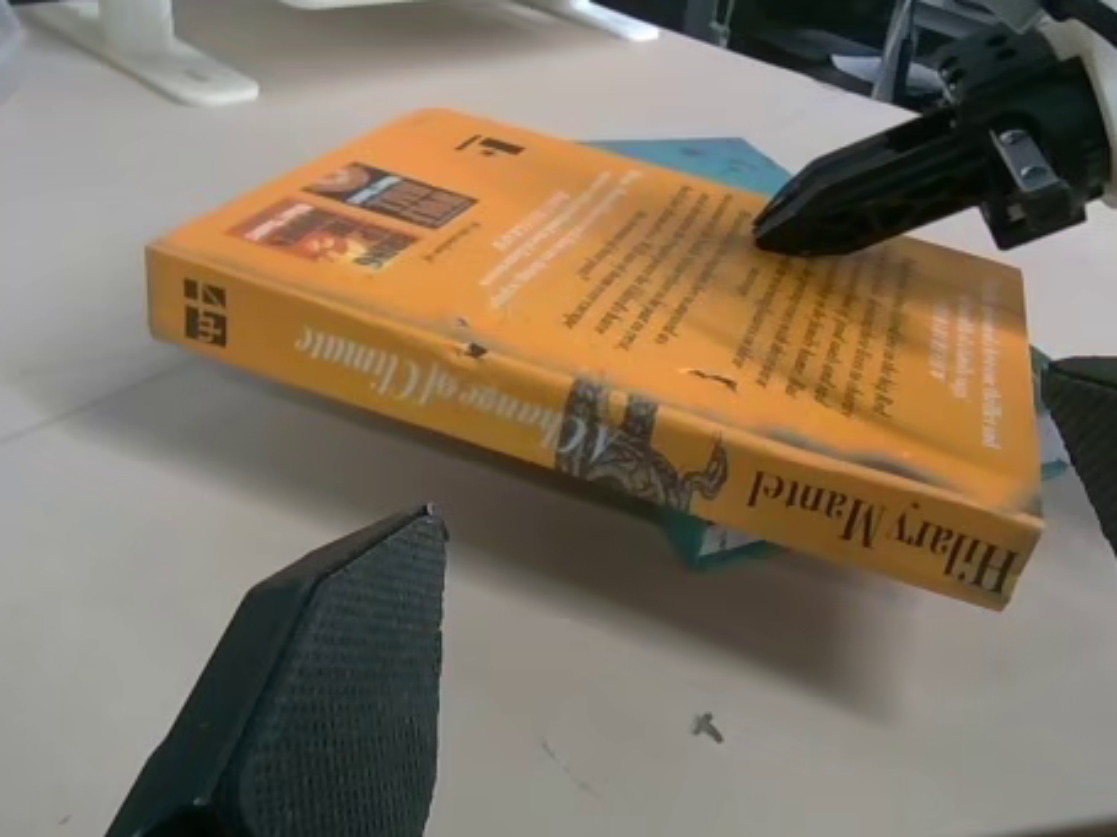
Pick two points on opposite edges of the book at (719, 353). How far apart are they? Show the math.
Real span ≈ 23.2 cm
Edges: (226, 206), (1037, 448)
Span in the image = √((1037 - 226)² + (448 - 206)²) = 846 px
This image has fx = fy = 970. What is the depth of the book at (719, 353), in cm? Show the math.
Depth = focal length · real span / span in the image = 970 · 23.2 / 846 = 26.6 cm
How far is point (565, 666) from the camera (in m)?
0.231
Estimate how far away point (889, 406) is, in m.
0.254
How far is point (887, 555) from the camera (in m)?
0.234
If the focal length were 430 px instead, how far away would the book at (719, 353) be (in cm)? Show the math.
Depth = focal length · real span / span in the image = 430 · 23.2 / 846 = 11.8 cm
